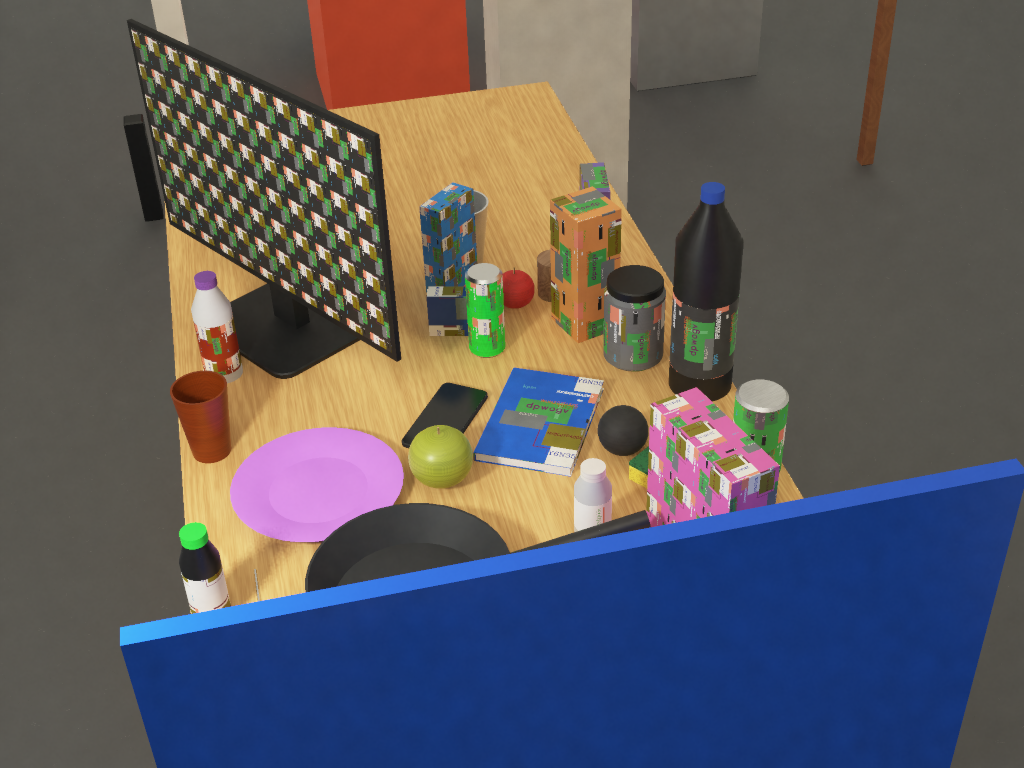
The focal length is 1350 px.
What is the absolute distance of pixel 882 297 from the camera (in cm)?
313.8

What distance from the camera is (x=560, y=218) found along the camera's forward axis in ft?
6.25

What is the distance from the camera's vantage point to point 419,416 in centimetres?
184.9

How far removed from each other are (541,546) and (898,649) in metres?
0.44

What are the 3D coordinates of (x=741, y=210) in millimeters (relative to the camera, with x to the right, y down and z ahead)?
(589, -445, 3474)

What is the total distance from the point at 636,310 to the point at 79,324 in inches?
68.81

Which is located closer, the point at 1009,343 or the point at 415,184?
the point at 415,184

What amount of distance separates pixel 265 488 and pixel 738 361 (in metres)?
1.47

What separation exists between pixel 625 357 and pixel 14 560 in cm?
130.6

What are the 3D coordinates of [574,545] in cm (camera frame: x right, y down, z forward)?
(5.3, 13.6, 113.9)

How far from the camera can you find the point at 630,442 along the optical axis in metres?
1.74

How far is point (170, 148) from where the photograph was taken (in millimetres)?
2028

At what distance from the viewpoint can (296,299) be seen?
1.96m

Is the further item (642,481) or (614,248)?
(614,248)

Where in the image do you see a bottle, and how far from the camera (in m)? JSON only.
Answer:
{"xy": [705, 298], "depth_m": 1.765}

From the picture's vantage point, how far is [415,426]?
183.2 cm

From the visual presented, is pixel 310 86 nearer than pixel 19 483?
No

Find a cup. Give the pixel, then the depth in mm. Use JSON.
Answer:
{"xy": [204, 414], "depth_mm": 1737}

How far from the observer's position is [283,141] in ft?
5.86
